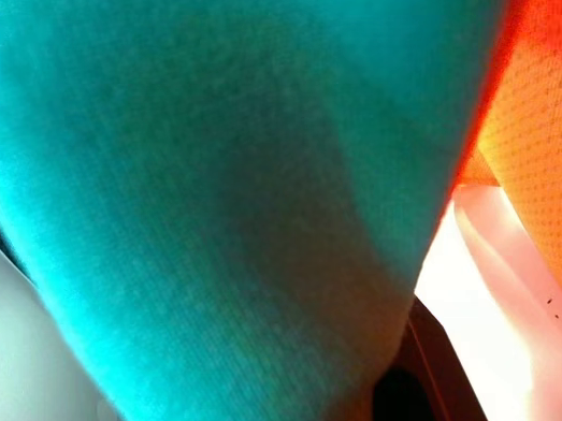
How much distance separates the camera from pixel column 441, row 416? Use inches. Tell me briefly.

Along the camera's viewing axis, pixel column 441, row 416 is 2.3 inches out.

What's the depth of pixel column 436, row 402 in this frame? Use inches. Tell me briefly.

Relative to the camera, pixel column 436, row 402 sits at a depth of 2.4 inches.

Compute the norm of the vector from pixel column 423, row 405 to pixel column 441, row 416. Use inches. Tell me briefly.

Between pixel column 423, row 405 and pixel column 441, row 416, the distance is 0.1 inches.

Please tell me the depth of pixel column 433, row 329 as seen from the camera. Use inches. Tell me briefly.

Pixel column 433, row 329 lies at roughly 2.7 inches from the camera.

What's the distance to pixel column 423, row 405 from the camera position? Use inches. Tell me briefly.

The distance between the lens and pixel column 423, row 405 is 2.4 inches.

